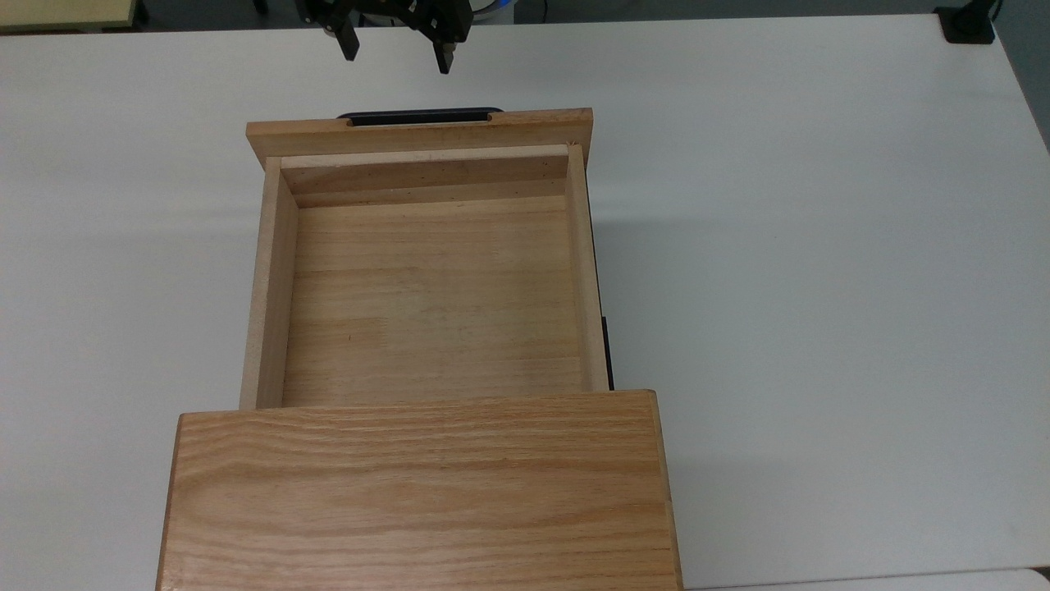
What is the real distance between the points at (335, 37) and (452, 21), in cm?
12.8
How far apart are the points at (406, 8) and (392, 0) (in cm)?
1.4
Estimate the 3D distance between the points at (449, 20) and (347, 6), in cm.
8.7
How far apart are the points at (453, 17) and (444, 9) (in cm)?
1.0
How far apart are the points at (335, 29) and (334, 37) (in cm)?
2.0
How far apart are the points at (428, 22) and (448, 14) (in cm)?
2.6
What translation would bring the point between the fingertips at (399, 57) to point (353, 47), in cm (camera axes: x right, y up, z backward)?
-4.3, 1.1, -0.3
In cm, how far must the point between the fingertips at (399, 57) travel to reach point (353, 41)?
4.5
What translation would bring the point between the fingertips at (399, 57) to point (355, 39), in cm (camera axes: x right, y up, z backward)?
-4.1, 1.8, -0.3
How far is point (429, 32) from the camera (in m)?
0.624
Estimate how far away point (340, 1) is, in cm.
60.7
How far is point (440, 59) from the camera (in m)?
0.654
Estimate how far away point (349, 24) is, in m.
0.667
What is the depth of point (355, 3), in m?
0.603
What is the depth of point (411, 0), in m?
0.598
